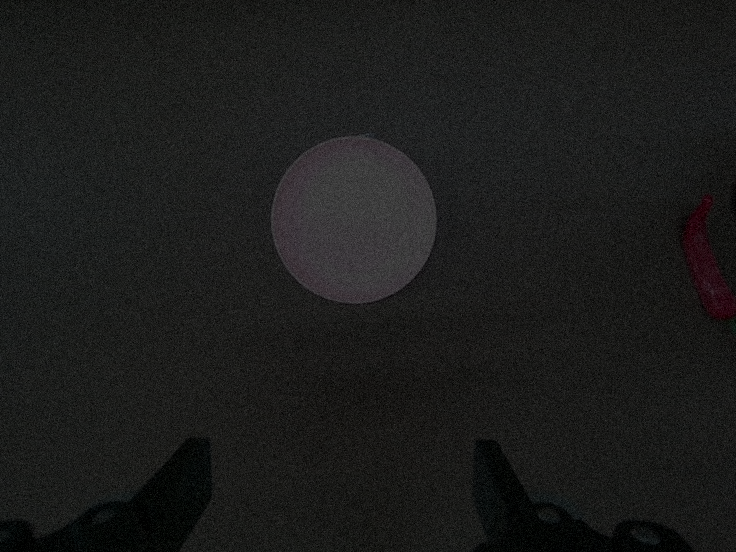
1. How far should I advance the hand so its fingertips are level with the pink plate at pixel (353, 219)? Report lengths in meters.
around 0.391 m
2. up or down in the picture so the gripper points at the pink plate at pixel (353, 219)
up
